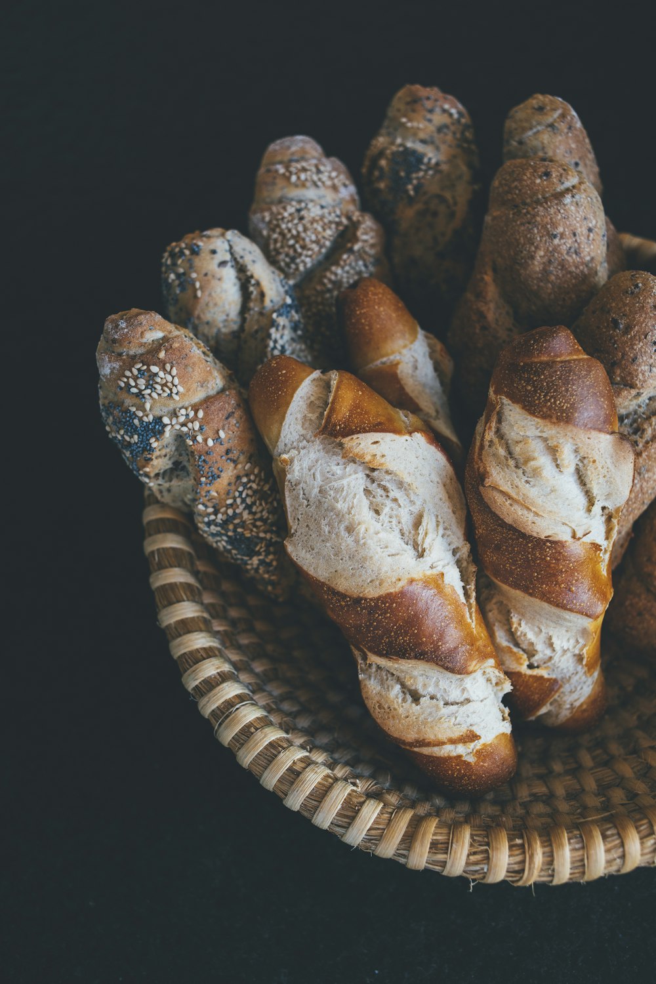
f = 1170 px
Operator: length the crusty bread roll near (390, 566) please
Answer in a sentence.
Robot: Measured along its longest side, the crusty bread roll near (390, 566) is about 16.5cm.
